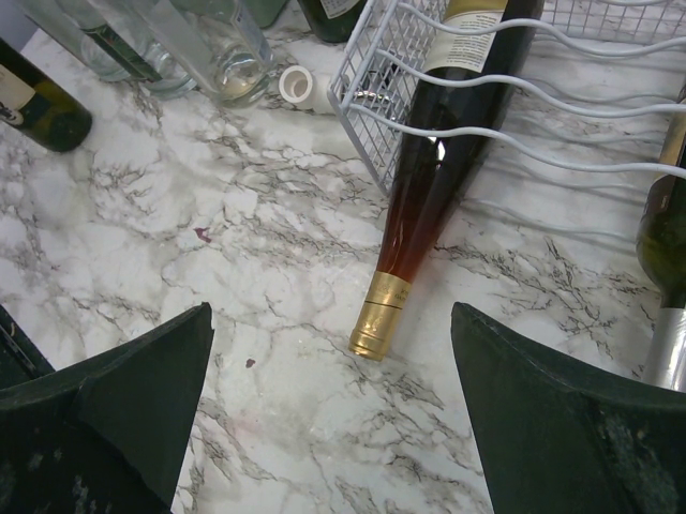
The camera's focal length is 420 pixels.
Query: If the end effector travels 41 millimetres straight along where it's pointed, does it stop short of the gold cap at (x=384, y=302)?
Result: Yes.
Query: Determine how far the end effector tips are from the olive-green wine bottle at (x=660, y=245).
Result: About 22.5 centimetres.
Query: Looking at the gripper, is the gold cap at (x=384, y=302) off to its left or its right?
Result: Right.
